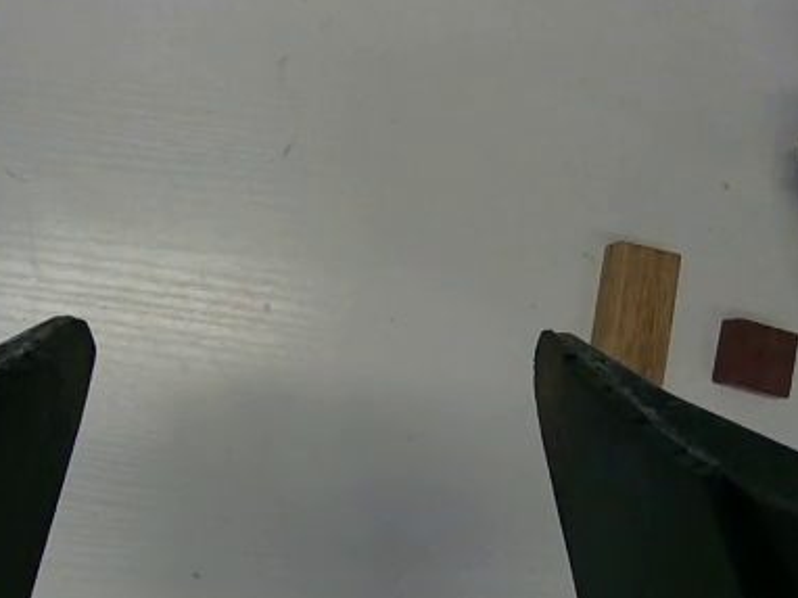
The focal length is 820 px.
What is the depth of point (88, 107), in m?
0.355
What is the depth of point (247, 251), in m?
0.354
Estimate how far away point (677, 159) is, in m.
0.381
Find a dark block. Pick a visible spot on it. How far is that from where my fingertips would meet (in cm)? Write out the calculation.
Where the fingertips would meet: pixel (306, 344), depth ≈ 14.9 cm
Dark block: pixel (755, 354), depth ≈ 35.8 cm
Forward = object depth - fingertip depth = 35.8 - 14.9 = 20.9 cm
Right of the fingertips ≈ 18.8 cm
Down from the fingertips ≈ 2.8 cm
Straight-line distance = √(forward² + right² + down²) = √(20.9² + 18.8² + 2.8²) = 28.3 cm
